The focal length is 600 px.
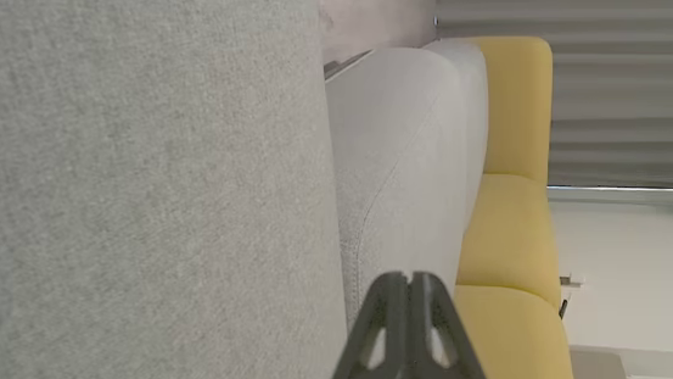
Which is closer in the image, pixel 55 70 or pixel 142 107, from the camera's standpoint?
pixel 55 70

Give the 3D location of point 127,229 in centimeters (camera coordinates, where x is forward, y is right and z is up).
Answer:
(17.6, -5.9, -1.2)

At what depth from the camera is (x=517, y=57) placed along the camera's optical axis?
2.727m

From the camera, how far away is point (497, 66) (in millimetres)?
2750

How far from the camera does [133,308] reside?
17.8 centimetres

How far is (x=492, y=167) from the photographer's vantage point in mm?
2778

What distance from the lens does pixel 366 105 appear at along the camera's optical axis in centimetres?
96.7

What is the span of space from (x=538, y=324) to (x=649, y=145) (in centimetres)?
239.5

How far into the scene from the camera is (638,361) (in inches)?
72.09

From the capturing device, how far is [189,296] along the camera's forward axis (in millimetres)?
205

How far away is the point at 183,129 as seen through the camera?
0.676 ft

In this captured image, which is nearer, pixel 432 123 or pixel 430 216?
pixel 430 216

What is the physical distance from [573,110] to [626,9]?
0.612m

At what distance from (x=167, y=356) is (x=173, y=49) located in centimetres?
9.8

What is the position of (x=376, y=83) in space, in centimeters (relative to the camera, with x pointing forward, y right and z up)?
(110.2, 7.6, 19.2)

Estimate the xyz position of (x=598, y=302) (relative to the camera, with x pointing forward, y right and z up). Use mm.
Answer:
(2168, 1007, -433)

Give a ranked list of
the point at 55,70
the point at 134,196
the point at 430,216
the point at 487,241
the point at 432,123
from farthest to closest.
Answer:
the point at 487,241, the point at 432,123, the point at 430,216, the point at 134,196, the point at 55,70

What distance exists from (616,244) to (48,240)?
9.566 ft

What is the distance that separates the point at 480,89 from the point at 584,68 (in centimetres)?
143.5

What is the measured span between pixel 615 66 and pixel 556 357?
2.487 m

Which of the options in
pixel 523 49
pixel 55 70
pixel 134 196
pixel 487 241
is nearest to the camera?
pixel 55 70

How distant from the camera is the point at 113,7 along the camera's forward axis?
0.174 metres
